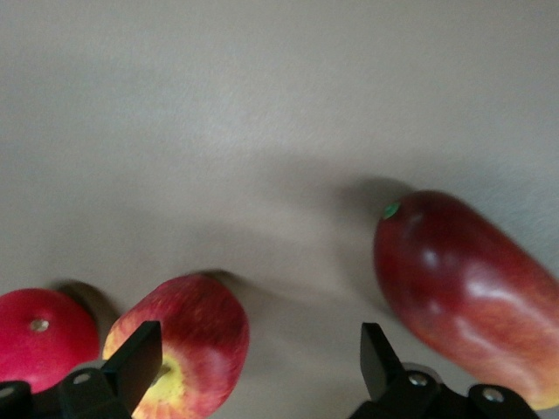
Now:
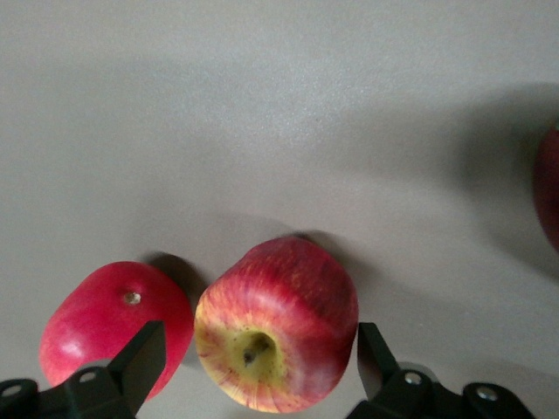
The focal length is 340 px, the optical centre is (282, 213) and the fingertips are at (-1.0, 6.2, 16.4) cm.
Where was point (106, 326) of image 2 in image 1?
[10, 353]
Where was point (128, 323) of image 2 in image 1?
[33, 350]
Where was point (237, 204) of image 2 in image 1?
[152, 241]
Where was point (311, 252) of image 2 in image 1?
[213, 290]
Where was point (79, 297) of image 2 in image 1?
out of view
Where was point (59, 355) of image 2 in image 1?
out of view
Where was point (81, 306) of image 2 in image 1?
out of view
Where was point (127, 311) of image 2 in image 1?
[33, 338]
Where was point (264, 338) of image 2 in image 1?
[167, 362]
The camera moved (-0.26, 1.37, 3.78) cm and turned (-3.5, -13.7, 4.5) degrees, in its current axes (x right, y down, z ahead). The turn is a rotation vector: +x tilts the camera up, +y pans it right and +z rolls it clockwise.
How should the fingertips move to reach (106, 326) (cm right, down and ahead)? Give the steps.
In image 1: (10, 353)
Lens distortion: small
Without the rotation = (10, 353) rotated by (3.5, 13.7, -4.5) degrees = (136, 327)
Disparity in x = 136 − 106 = 30 px
Pixels from centre = 136 − 282 = -146 px
Depth = (focal length × move right − pixels from centre × move ahead) / disparity = (340 × (-0.26) − (-146) × 3.78) / 30 = (-88.4 − (-551.88)) / 30 = 463.48 / 30 = 15.4 cm
Right of the camera = (x − centre x) × depth / focal length = (106 − 282) × 15.4 / 340 = -8.0 cm
Down from the camera = (y − centre y) × depth / focal length = (326 − 213) × 15.4 / 340 = 5.1 cm
Offset = (right, down, depth) − fingertips = (-8.0, 5.1, 15.4) − (-1.0, 6.2, 16.4) = (-7.0, -1.1, -1.0) cm
Between the fingers? no
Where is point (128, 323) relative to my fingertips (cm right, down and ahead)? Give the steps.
In image 1: (33, 350)
Lens distortion: small
Without the rotation = (33, 350) rotated by (3.5, 13.7, -4.5) degrees = (153, 325)
Disparity in x = 153 − 128 = 25 px
Pixels from centre = 153 − 282 = -129 px
Depth = (focal length × move right − pixels from centre × move ahead) / disparity = (340 × (-0.26) − (-129) × 3.78) / 25 = (-88.4 − (-487.62)) / 25 = 399.22 / 25 = 16.0 cm
Right of the camera = (x − centre x) × depth / focal length = (128 − 282) × 16.0 / 340 = -7.2 cm
Down from the camera = (y − centre y) × depth / focal length = (323 − 213) × 16.0 / 340 = 5.2 cm
Offset = (right, down, depth) − fingertips = (-7.2, 5.2, 16.0) − (-1.0, 6.2, 16.4) = (-6.2, -1.0, -0.4) cm
Between the fingers? no
